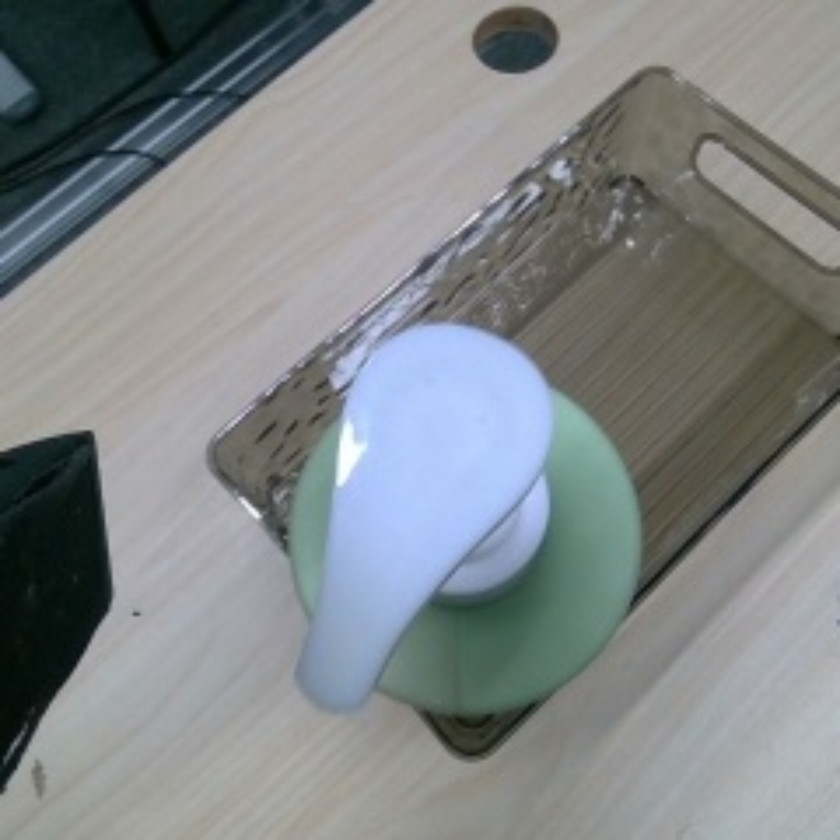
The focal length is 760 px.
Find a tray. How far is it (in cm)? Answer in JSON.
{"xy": [701, 306], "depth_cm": 37.7}
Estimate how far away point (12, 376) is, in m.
0.408
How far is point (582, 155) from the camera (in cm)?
35.0
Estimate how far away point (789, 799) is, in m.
0.308
